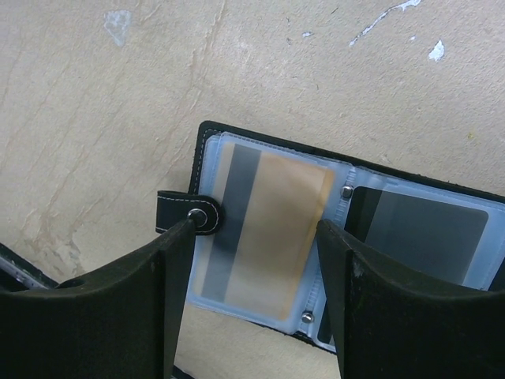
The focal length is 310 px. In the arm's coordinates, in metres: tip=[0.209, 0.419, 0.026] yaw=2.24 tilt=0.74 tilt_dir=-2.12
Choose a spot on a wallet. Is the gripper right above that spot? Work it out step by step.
Wallet: pixel (262, 191)
Spot straight below the gripper: (257, 224)
Error right in the picture: about 0.003 m
Error up in the picture: about 0.017 m
Picture right, in the arm's axes = (cos(yaw), sin(yaw)) = (cos(2.24), sin(2.24)) = (-0.620, 0.784)
Picture up, in the arm's axes = (-sin(yaw), cos(yaw)) = (-0.784, -0.620)
Move = error right * picture right + error up * picture up = 0.003 * (-0.620, 0.784) + 0.017 * (-0.784, -0.620) = (-0.015, -0.008) m
Target = tip + move = (0.209, 0.419) + (-0.015, -0.008) = (0.194, 0.411) m
Length of the move = sqrt((-0.015)^2 + (-0.008)^2) = 0.017 m
Lined up (within 0.02 m)? 0.017 < 0.02, so yes
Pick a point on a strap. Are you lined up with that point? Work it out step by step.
Strap: pixel (176, 205)
Spot straight below the gripper: (257, 224)
Error right in the picture: about -0.039 m
Error up in the picture: about 0.009 m
Picture right, in the arm's axes = (cos(yaw), sin(yaw)) = (cos(2.24), sin(2.24)) = (-0.620, 0.784)
Picture up, in the arm's axes = (-sin(yaw), cos(yaw)) = (-0.784, -0.620)
Move = error right * picture right + error up * picture up = -0.039 * (-0.620, 0.784) + 0.009 * (-0.784, -0.620) = (0.017, -0.036) m
Target = tip + move = (0.209, 0.419) + (0.017, -0.036) = (0.226, 0.383) m
Length of the move = sqrt(0.017^2 + (-0.036)^2) = 0.040 m
Lined up (within 0.02 m)? 0.040 >= 0.02, so no
